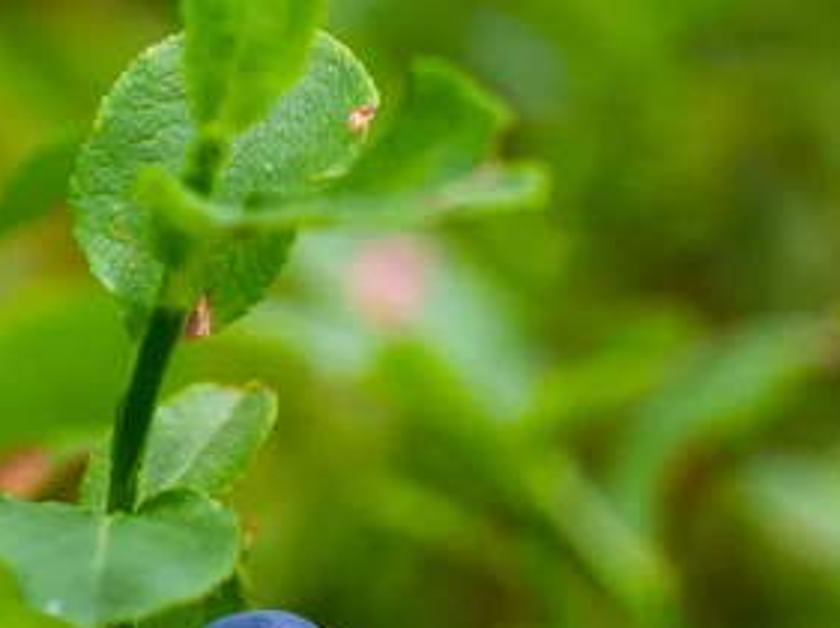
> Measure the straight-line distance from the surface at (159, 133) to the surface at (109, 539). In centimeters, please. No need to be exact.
I'd say 2 centimeters.
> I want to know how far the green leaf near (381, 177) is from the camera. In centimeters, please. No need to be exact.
That's 12 centimeters.
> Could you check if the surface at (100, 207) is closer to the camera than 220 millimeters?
Yep.
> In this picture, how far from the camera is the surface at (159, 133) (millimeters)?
128 millimeters or so.
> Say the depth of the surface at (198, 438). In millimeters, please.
I'd estimate 130 millimeters.
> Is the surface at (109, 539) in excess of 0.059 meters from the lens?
Yep.
